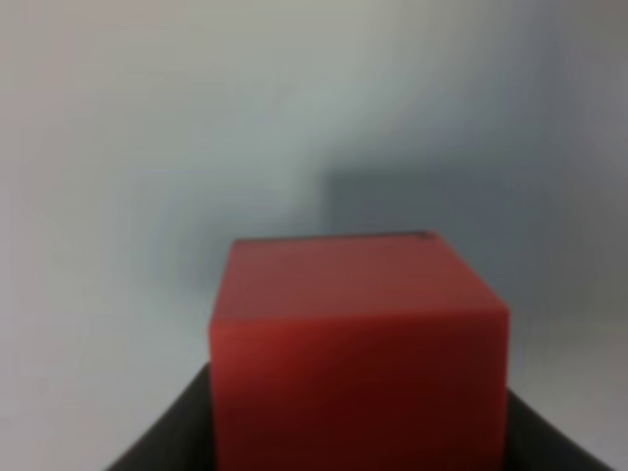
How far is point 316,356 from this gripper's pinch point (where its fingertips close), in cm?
2.6

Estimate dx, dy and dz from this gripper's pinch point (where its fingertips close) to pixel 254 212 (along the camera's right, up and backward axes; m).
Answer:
(-0.021, 0.037, -0.059)

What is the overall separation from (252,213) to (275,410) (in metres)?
0.090

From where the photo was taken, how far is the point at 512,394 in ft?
0.390

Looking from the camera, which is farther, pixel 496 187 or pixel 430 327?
pixel 496 187

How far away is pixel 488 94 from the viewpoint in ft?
0.550

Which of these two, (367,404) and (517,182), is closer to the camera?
(367,404)

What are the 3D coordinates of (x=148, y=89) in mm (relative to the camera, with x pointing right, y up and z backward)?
(-49, 43, -176)

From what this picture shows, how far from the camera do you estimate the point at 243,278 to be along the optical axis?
0.114m

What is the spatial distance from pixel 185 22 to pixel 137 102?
0.027 metres

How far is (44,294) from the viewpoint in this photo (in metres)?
0.189

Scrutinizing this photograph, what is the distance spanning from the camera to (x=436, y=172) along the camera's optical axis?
0.567 ft

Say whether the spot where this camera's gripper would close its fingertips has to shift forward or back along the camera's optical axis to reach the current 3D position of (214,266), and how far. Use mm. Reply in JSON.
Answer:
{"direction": "forward", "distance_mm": 62}

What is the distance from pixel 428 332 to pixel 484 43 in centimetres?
10.1

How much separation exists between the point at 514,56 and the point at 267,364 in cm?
11.6

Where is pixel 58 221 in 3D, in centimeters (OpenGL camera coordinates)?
(-7.9, 0.5, -18.5)

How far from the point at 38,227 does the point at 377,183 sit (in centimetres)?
10.5

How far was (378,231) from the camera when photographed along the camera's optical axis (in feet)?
0.581

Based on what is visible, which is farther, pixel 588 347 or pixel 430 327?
pixel 588 347

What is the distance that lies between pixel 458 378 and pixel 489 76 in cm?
10.0

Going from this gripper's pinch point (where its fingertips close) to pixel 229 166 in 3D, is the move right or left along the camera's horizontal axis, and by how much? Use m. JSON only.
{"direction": "left", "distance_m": 0.028}

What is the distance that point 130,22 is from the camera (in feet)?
0.570

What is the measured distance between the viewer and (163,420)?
0.108 m

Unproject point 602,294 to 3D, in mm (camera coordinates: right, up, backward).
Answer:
(81, -17, -171)

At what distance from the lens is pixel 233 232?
18.0 centimetres
